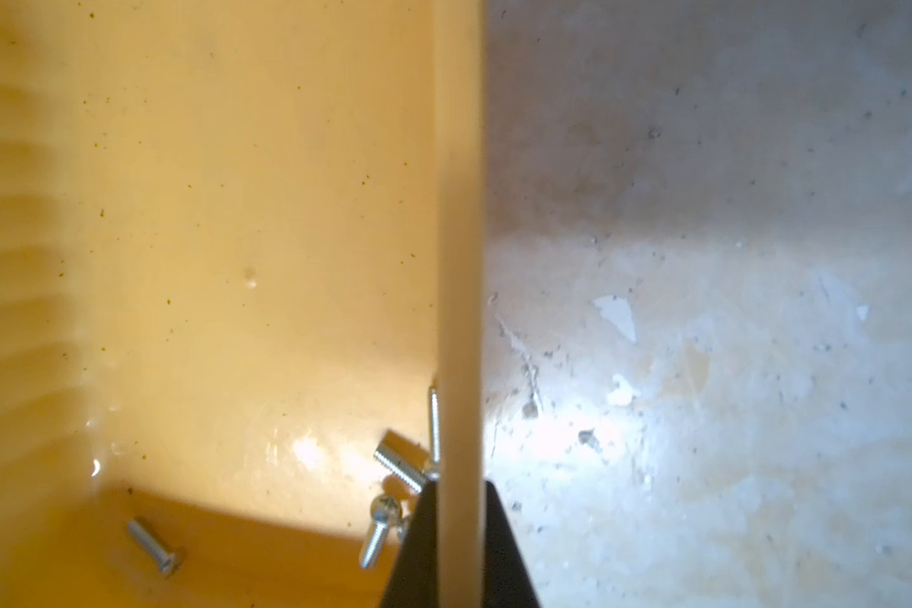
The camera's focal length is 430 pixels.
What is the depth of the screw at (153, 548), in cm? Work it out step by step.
Real size ≈ 2.9 cm
Edge pixels: (128, 522), (175, 570)
Size in the image = √((175 - 128)² + (570 - 522)²) = 67 px
Distance from the camera = focal length × real size / size in the image = 430 × 2.9 / 67 = 18.6 cm
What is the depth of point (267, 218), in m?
0.160
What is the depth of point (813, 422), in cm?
15.4
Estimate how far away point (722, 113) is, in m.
0.146
